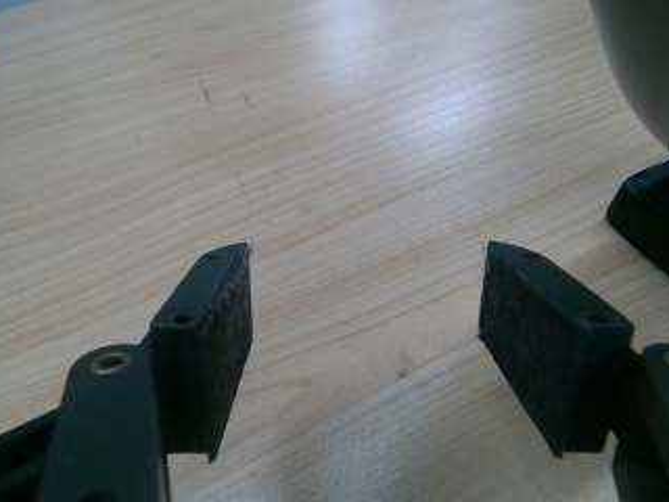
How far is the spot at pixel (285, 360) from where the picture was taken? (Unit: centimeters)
14.0
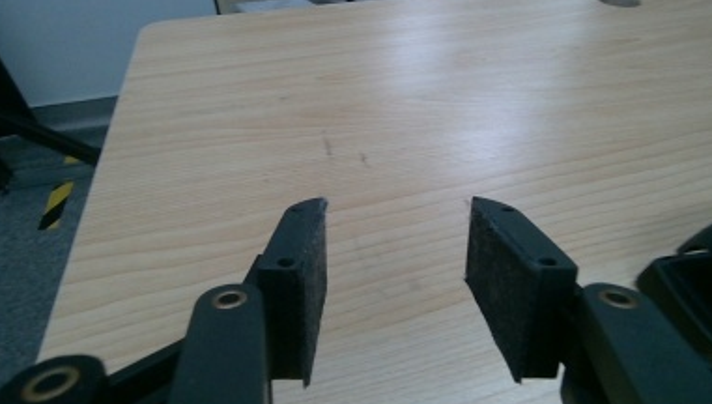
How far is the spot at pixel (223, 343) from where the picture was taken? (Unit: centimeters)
6.0
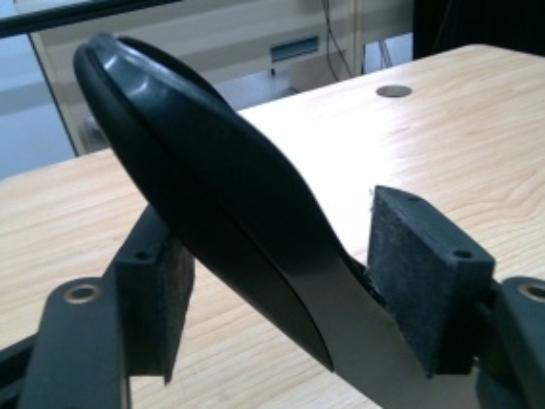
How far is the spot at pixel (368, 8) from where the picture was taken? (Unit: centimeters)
162.2
